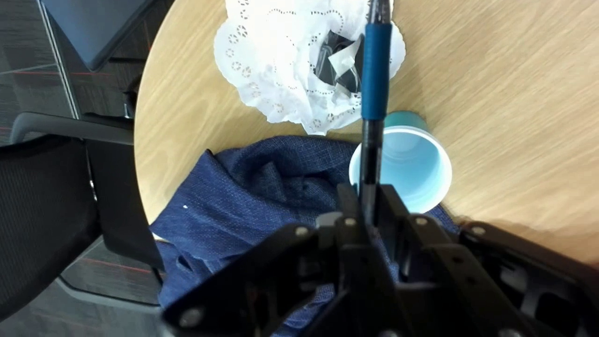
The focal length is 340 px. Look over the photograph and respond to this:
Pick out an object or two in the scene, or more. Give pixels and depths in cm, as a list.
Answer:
- pen (376, 70): 15.1 cm

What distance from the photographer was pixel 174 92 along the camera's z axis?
548 millimetres

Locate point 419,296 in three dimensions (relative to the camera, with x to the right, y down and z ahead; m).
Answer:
(0.032, 0.034, 0.092)

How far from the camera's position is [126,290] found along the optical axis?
8.761ft

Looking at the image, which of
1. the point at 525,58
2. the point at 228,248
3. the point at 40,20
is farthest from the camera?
the point at 40,20

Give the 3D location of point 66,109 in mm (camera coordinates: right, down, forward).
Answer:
(-1189, -304, 1733)

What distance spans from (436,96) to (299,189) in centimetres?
21.9

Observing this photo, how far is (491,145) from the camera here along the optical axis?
0.416 metres

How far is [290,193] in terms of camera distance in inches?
19.53

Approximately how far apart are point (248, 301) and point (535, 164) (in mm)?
438

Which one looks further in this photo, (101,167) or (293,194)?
(101,167)

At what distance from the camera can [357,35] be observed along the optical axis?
41.0 centimetres

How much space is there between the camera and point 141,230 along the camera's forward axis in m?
1.231

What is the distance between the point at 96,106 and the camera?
168.2cm

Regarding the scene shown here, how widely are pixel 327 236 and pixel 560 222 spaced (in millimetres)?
443

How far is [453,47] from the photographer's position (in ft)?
1.258

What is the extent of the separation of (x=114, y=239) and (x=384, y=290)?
1.436 m

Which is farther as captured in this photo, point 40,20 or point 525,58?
point 40,20
